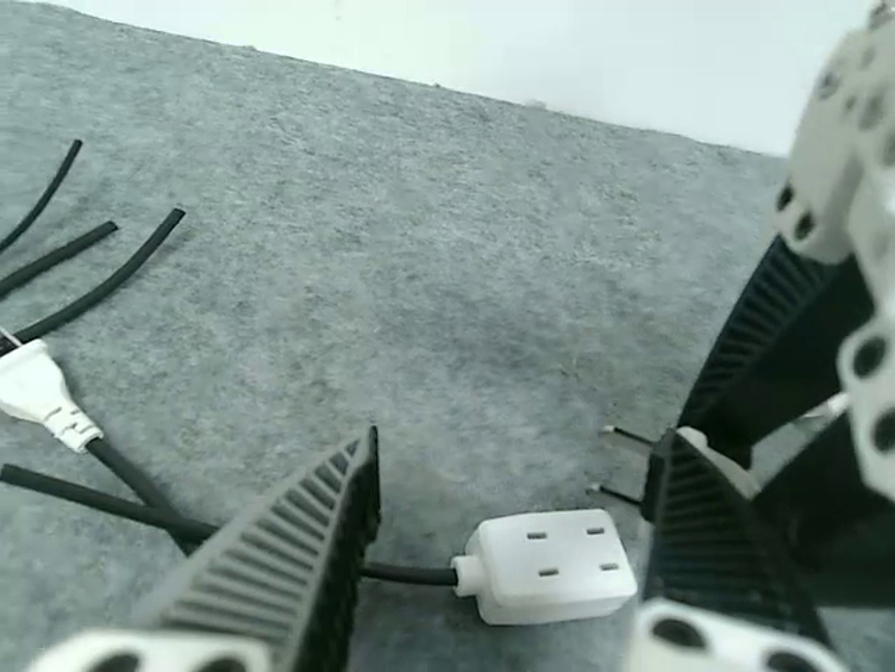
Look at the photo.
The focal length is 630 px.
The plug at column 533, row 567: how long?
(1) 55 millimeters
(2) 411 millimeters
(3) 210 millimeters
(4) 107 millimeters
(1)
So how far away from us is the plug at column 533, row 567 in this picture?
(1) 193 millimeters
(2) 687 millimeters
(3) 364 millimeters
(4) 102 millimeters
(1)
